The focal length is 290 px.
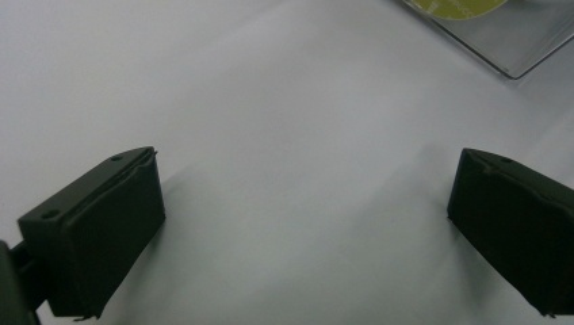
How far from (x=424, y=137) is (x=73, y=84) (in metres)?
0.136

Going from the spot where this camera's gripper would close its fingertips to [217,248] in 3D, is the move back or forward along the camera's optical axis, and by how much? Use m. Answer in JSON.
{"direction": "back", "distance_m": 0.018}

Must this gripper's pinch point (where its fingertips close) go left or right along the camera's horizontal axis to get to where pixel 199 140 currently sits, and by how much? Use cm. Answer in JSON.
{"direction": "left", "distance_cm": 4.2}

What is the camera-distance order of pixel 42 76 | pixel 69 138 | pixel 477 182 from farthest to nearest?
pixel 42 76 > pixel 69 138 > pixel 477 182

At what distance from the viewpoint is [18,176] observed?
0.299 ft

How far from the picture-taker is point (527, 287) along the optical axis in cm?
6.4

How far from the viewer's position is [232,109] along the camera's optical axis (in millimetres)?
113

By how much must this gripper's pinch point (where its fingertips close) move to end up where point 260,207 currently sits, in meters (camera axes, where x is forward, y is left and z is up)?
(-0.013, 0.019, -0.013)

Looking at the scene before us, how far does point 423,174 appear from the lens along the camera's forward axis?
3.70 inches

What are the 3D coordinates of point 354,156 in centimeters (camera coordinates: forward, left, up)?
(10.6, -2.4, 0.2)

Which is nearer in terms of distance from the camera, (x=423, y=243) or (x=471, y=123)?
(x=423, y=243)

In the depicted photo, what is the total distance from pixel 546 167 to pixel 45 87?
178 mm

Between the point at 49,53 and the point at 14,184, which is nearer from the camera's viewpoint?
the point at 14,184

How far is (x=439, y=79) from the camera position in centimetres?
11.8

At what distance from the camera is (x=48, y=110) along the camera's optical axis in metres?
0.101

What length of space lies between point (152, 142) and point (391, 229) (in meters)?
0.087

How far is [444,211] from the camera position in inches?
3.49

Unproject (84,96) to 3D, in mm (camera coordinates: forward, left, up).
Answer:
(114, 79, 26)

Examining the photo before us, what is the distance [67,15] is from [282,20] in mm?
96

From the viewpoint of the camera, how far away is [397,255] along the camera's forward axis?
0.092m

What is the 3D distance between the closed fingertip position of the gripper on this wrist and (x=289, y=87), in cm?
3.3

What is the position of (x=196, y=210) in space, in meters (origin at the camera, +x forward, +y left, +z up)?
(0.090, 0.028, -0.015)

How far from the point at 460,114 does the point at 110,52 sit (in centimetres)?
14.4

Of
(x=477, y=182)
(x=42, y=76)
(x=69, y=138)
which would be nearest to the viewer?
(x=477, y=182)

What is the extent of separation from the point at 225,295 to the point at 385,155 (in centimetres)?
7.1

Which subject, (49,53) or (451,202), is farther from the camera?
(49,53)

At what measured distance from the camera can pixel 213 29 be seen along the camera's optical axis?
12.7 centimetres
